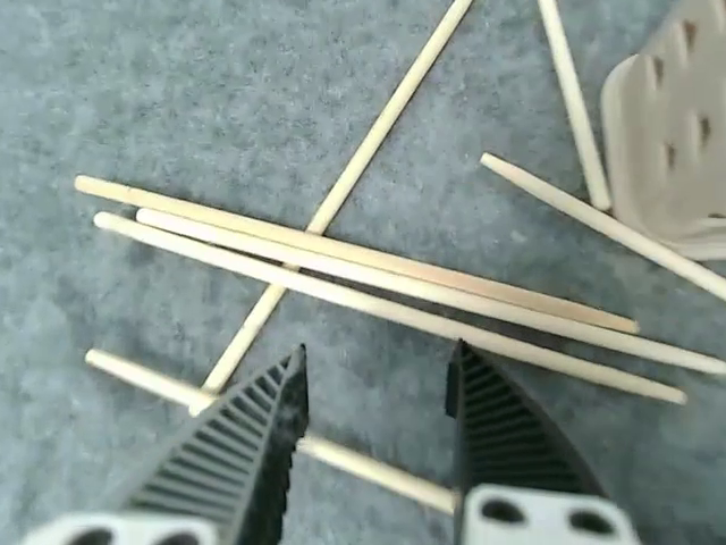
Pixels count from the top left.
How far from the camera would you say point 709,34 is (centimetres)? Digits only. 11.6
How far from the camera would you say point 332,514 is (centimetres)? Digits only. 15.5
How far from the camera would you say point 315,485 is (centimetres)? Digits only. 15.6
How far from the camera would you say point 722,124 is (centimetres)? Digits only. 11.3
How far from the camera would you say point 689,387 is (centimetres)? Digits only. 15.3
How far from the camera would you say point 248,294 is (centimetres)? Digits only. 16.9
